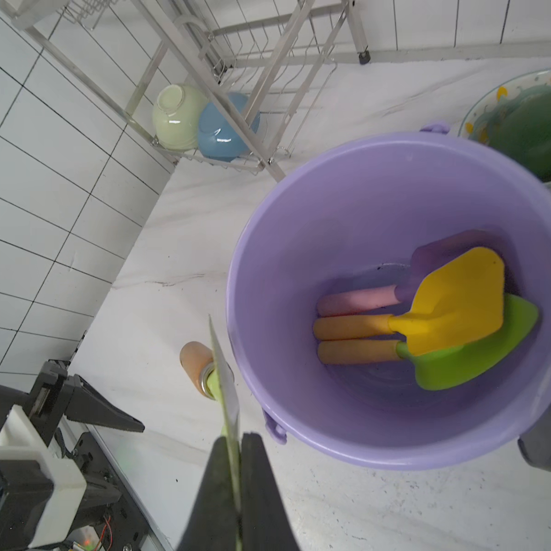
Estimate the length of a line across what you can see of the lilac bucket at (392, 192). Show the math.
True span ≈ 19.7 cm
Opposite edges: (411, 132), (411, 469)
Apparent span = 469 - 132 = 337 px
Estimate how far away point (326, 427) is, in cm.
19.9
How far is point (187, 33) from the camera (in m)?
0.636
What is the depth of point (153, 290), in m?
0.570
